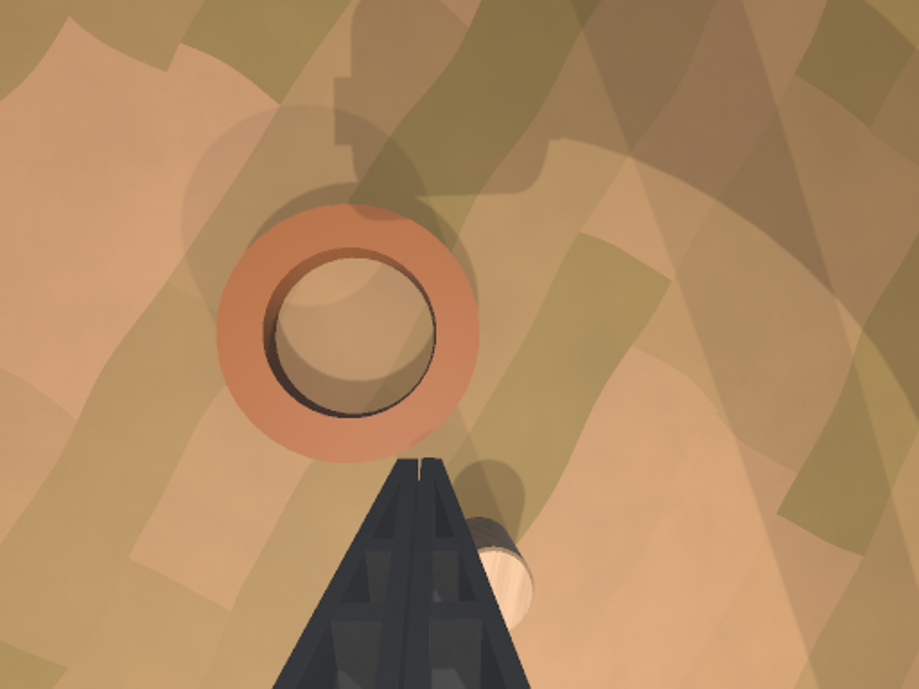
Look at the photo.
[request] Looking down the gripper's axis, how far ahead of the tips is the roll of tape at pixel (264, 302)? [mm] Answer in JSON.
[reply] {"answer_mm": 140}
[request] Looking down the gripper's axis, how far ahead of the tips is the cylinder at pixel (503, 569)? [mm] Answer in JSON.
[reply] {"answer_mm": 77}
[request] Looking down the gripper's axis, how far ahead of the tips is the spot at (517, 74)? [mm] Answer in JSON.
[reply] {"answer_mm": 224}
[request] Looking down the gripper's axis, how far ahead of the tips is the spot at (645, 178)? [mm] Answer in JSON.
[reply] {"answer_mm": 205}
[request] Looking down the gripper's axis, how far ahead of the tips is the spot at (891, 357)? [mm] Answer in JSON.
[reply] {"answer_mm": 172}
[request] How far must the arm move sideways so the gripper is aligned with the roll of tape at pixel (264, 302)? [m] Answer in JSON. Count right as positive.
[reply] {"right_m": -0.074}
